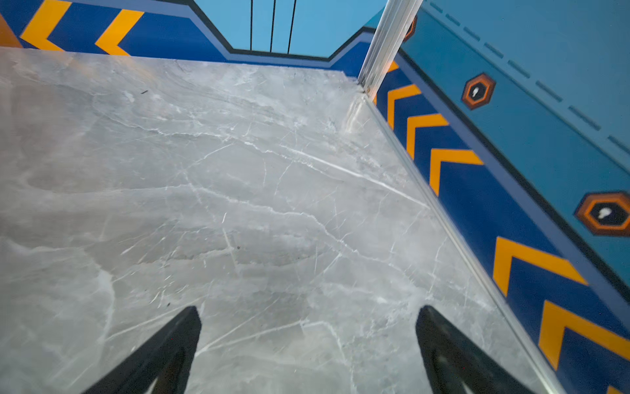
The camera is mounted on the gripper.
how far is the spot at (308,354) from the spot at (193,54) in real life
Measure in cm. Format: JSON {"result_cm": 45.5}
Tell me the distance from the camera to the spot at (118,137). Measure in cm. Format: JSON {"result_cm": 26.2}
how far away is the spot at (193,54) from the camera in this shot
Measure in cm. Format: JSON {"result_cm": 39.0}
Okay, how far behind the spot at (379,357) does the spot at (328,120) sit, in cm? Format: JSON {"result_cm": 17.6}
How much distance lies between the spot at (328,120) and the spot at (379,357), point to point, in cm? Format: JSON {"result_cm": 31.0}
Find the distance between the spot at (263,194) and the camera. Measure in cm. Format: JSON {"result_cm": 26.7}
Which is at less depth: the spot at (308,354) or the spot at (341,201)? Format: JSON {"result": "spot at (308,354)"}
